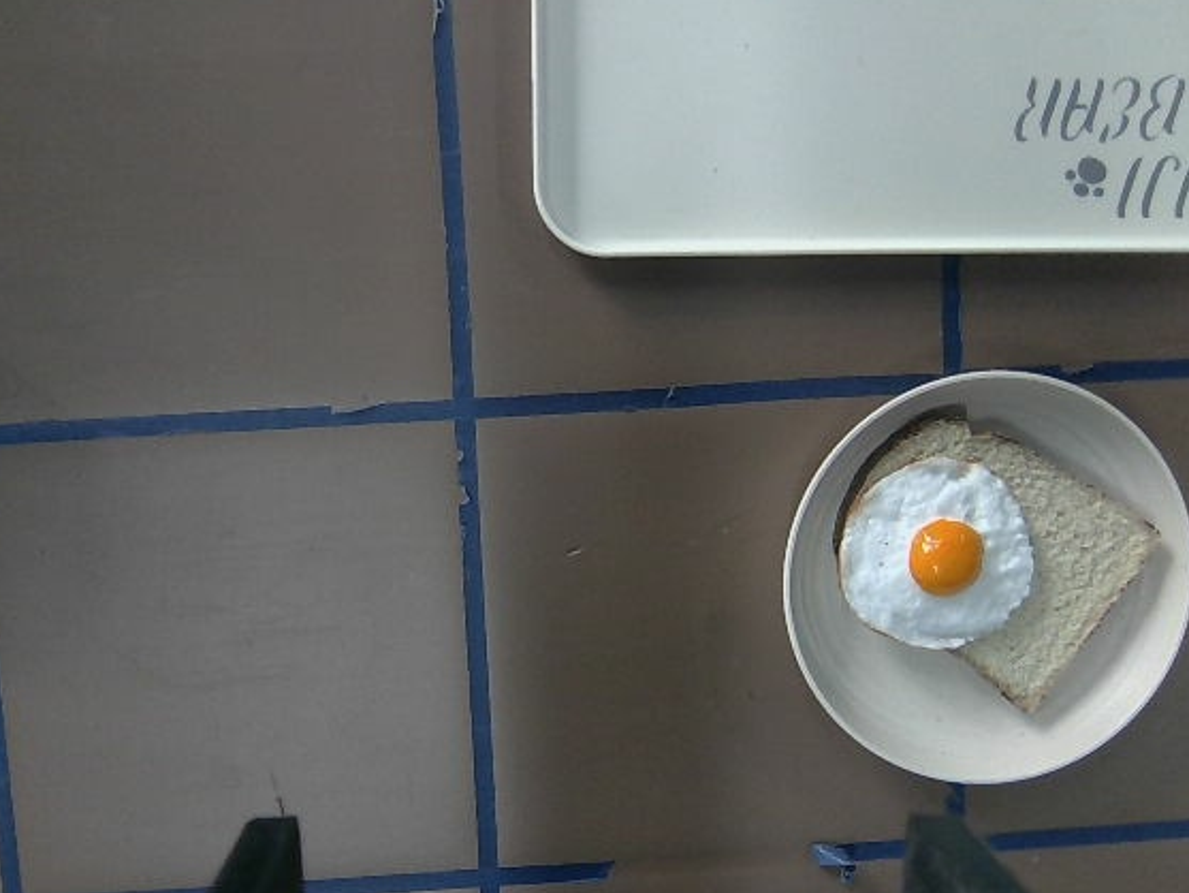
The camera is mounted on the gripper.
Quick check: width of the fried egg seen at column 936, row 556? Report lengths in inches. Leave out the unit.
3.6

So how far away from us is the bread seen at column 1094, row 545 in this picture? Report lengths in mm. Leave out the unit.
473

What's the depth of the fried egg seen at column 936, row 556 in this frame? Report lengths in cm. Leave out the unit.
45.7

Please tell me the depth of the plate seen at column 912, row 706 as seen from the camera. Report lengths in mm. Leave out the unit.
494

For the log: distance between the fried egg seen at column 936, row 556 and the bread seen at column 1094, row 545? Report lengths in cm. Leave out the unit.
8.4

